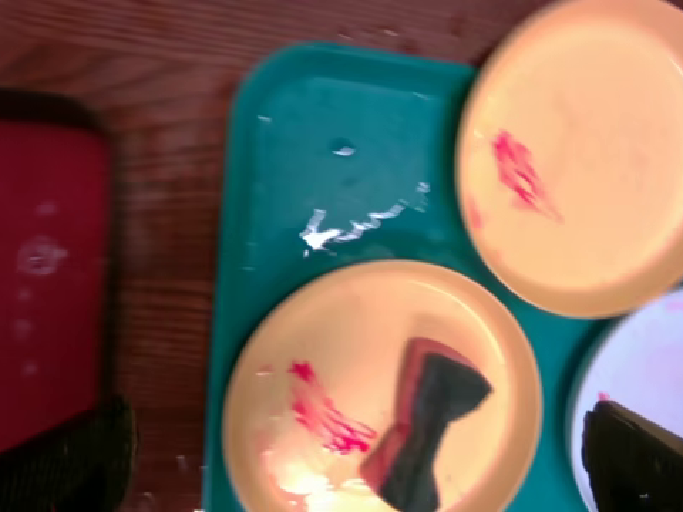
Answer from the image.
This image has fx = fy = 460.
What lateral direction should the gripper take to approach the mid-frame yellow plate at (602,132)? right
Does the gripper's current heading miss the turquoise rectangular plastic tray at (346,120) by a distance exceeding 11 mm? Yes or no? Yes
